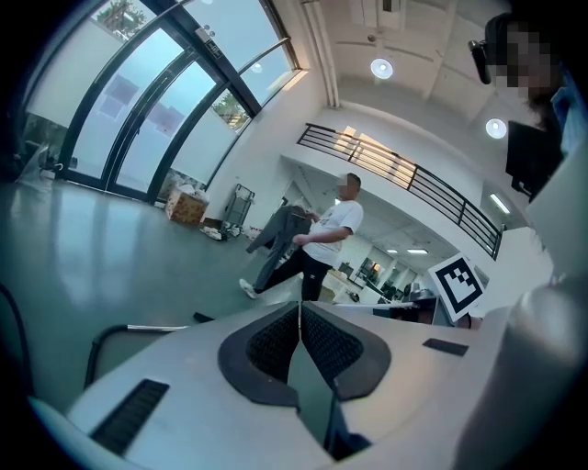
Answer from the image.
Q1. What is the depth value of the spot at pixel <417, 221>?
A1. approx. 245.2 centimeters

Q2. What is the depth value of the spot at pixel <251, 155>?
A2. approx. 271.5 centimeters

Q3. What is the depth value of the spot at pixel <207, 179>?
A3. approx. 243.8 centimeters

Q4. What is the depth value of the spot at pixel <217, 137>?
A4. approx. 210.0 centimeters

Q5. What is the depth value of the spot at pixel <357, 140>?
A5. approx. 308.8 centimeters

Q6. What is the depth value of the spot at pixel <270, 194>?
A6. approx. 401.4 centimeters

